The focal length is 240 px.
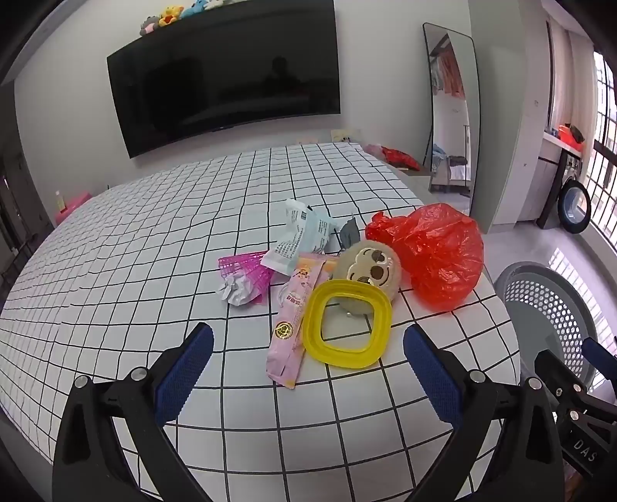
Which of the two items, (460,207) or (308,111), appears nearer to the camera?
(308,111)

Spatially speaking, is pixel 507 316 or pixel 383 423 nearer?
pixel 383 423

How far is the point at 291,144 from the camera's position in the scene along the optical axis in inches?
53.94

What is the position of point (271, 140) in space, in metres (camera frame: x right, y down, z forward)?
(-0.226, -0.680, 1.342)

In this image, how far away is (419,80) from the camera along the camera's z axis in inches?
43.01

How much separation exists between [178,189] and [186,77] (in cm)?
101.3

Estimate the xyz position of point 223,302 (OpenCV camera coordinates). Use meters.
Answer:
(-0.095, 0.057, 0.247)

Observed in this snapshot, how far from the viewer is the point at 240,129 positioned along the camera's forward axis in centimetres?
126.4

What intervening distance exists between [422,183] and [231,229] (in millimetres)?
1348

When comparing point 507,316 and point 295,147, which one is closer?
point 507,316

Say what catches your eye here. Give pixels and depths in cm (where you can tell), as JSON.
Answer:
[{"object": "small grey scrap", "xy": [349, 232], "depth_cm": 25.9}, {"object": "bed", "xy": [115, 270], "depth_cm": 30.1}, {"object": "yellow ring", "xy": [347, 325]}, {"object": "pink mesh scrap", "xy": [247, 270]}]

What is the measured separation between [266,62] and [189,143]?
69.2 cm

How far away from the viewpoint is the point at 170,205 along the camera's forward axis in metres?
0.445

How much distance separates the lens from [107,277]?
0.291 m

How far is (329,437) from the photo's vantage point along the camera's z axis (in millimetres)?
139

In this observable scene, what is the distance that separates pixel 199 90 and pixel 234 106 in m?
0.245

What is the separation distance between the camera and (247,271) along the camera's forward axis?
23.3 centimetres

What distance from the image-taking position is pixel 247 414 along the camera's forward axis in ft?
0.509
